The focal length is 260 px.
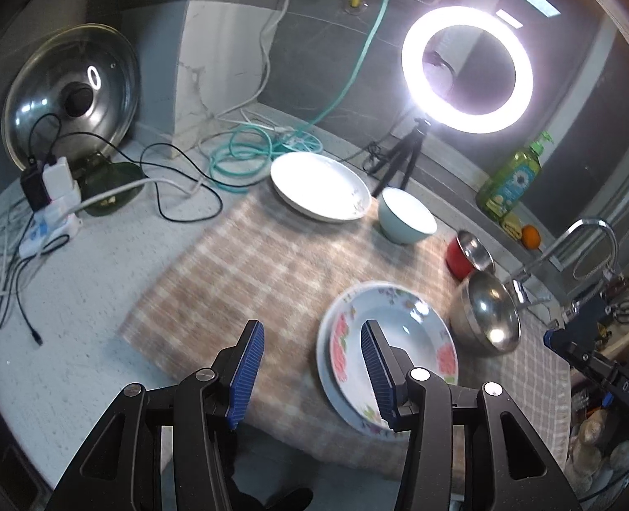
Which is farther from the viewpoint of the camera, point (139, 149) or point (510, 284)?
point (510, 284)

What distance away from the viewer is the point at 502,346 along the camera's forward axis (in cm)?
30.4

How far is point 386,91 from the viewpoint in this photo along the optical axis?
18.50 inches

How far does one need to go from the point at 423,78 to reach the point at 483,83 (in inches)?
10.96

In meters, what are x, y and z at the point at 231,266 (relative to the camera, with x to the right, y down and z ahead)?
(-0.103, 0.013, 0.306)

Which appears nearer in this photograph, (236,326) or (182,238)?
(236,326)

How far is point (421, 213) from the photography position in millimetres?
412

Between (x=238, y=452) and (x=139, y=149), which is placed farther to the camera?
(x=139, y=149)

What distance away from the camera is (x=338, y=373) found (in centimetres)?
22.8

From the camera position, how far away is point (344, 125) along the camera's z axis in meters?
0.57

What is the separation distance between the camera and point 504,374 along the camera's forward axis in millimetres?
331

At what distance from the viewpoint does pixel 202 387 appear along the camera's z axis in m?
0.07

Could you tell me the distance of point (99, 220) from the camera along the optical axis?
30.0cm

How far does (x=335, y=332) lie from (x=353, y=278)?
0.367 feet

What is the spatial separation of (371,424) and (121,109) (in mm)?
671

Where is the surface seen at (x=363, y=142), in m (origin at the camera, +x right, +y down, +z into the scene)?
(0.119, -0.277, 0.576)

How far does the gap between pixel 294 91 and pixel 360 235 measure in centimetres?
42.5

